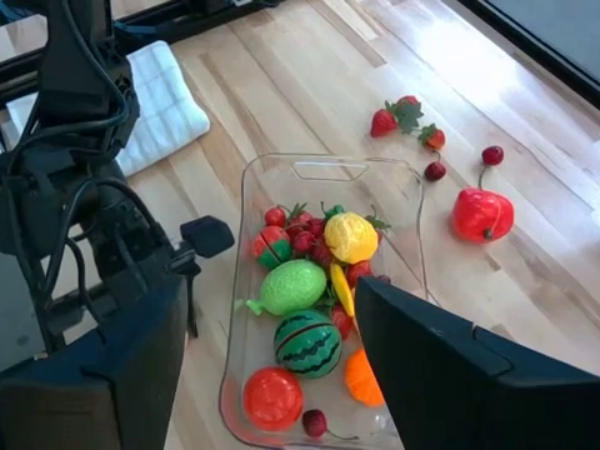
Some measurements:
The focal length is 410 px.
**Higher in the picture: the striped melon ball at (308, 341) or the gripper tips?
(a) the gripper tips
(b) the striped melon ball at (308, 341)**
a

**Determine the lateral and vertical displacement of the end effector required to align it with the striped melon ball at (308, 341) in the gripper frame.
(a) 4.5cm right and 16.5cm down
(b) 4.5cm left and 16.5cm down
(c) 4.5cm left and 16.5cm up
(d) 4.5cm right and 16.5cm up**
a

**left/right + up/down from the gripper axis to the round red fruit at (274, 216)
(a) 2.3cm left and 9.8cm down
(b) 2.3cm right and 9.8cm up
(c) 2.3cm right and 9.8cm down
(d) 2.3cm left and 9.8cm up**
c

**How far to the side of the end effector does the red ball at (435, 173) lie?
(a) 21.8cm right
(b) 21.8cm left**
a

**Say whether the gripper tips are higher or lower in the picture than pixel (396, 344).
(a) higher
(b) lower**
a

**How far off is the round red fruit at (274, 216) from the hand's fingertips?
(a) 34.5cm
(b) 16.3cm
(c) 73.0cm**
a

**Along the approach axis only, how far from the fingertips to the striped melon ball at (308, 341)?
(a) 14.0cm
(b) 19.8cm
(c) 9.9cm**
b

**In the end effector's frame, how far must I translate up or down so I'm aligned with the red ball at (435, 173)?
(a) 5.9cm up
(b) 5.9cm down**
b

